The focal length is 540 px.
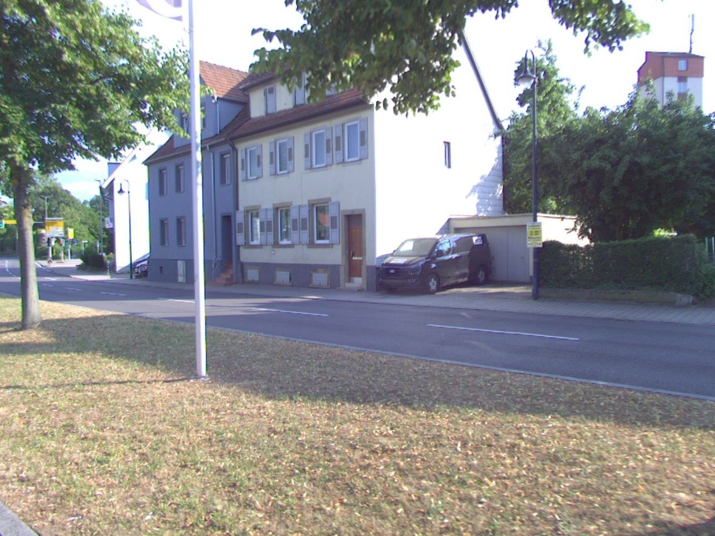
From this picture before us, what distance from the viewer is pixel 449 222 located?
22599 millimetres

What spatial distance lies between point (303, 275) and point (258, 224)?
509cm

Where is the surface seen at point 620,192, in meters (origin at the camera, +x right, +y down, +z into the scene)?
(7.14, -1.99, 14.49)

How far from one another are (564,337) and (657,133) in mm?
7942

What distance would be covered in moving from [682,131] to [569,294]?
16.1ft

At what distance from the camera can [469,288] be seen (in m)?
20.0

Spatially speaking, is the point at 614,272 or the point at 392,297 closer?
the point at 614,272

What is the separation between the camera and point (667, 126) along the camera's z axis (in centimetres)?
1431

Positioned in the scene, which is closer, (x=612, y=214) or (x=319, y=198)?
(x=612, y=214)

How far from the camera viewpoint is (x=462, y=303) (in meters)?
15.6

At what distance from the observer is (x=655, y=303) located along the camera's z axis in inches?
529

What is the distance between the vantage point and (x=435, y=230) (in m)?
22.1

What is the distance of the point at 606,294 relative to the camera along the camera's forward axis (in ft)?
46.6

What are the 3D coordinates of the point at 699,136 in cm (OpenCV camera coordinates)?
(892, -334, 1389)

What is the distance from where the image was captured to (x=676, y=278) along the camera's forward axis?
42.9ft

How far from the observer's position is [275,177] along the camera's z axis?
23.8 m

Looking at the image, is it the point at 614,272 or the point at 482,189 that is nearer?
the point at 614,272

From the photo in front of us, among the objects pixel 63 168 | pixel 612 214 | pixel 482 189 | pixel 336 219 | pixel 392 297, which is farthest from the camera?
pixel 482 189

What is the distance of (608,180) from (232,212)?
17531 millimetres

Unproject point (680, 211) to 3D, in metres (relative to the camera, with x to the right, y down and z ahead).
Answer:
(9.01, -1.54, 14.90)

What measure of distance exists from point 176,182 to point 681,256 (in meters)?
25.8

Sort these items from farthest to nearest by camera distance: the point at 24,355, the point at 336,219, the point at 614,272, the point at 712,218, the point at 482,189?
the point at 712,218
the point at 482,189
the point at 336,219
the point at 614,272
the point at 24,355

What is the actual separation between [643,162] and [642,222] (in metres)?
2.63
